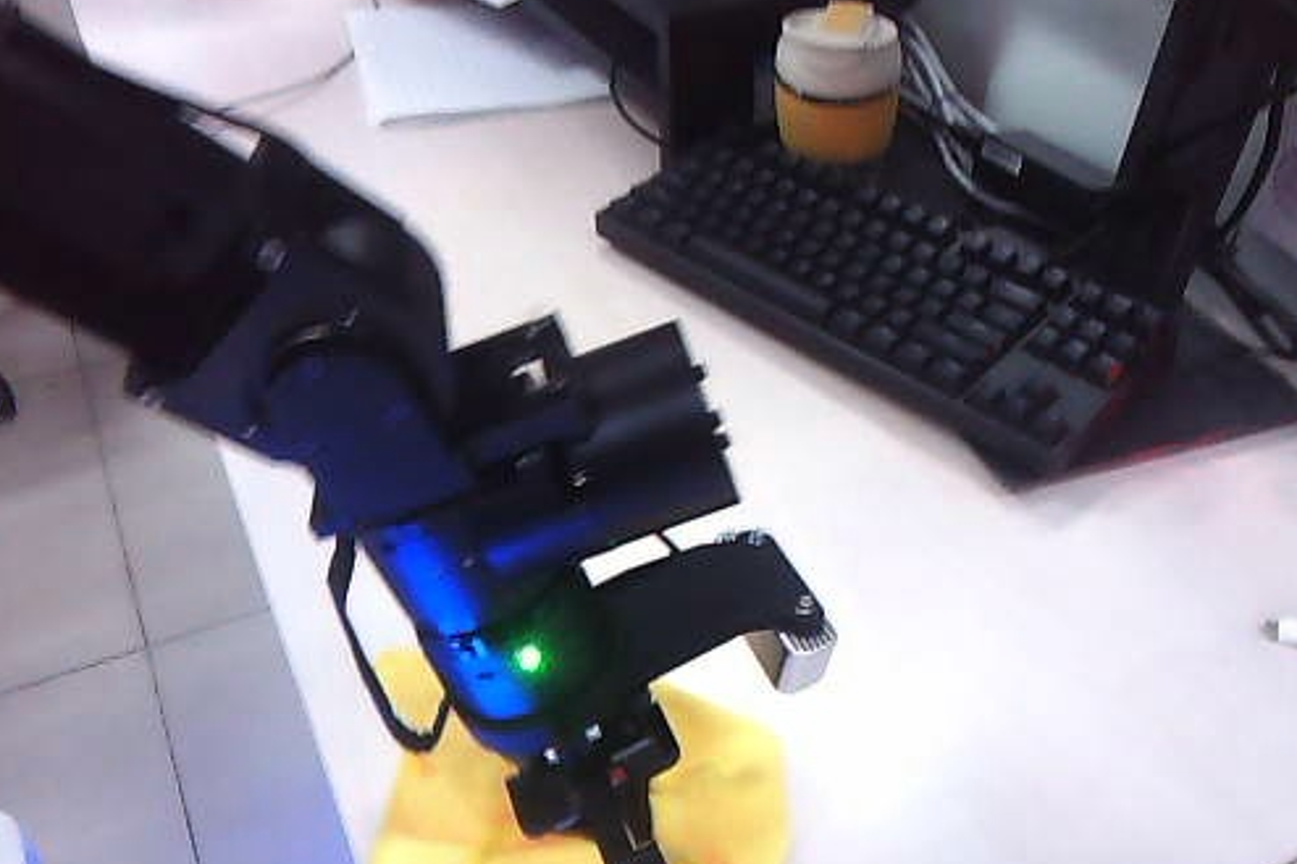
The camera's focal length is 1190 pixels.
Input: Compare the black keyboard at 935,308 and the cup. Which is longer in real life?
(a) the black keyboard
(b) the cup
Output: a
Input: With the cup as the fixed target, is the black keyboard at 935,308 moved down or up in the image?
(a) up
(b) down
Output: a
Input: Keeping the camera still, which direction would the black keyboard at 935,308 have to move to be centred left-to-right in the image? Select left or right.
(a) left
(b) right
Output: a
